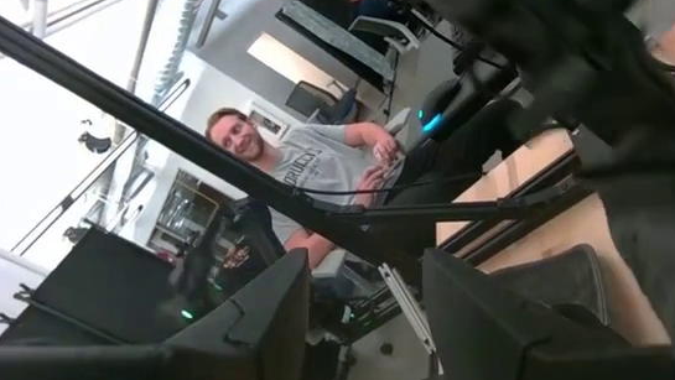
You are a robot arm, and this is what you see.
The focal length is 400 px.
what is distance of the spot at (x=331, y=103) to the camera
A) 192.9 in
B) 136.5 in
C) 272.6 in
A
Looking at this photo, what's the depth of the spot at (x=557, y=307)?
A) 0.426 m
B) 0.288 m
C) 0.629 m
A
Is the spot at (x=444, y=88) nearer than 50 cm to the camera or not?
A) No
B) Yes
A
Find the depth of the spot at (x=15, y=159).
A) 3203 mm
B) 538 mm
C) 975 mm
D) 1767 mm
A
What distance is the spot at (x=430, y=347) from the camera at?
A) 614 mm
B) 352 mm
A
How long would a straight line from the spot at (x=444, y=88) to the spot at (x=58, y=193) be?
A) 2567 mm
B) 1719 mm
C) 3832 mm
C
